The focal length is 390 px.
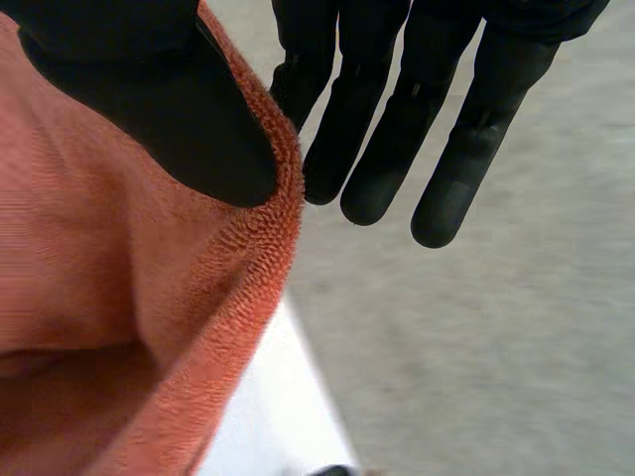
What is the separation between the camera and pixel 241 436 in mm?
451

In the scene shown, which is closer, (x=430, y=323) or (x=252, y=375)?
(x=252, y=375)

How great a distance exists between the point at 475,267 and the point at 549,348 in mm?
152

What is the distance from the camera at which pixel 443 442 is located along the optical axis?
61.3 centimetres

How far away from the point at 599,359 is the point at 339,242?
41.4 centimetres

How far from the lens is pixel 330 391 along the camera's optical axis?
0.685 meters

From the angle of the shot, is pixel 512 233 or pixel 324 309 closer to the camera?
pixel 512 233

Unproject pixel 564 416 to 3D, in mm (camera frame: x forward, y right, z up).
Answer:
(552, 357, -259)

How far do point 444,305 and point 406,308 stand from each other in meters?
0.060

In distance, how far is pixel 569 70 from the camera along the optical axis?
0.560 metres

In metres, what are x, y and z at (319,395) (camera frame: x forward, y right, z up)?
(0.663, 0.010, -0.273)

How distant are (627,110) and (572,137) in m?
0.071

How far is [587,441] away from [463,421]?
0.162 metres

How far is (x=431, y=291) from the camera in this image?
625mm

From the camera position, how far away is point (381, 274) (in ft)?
2.151

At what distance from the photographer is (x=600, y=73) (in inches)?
21.46

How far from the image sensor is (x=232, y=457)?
425 millimetres

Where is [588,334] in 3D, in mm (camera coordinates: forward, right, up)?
(543, 386, -140)

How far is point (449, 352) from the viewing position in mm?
612

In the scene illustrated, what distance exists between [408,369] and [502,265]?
22.3cm

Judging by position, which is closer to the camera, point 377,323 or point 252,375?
point 252,375
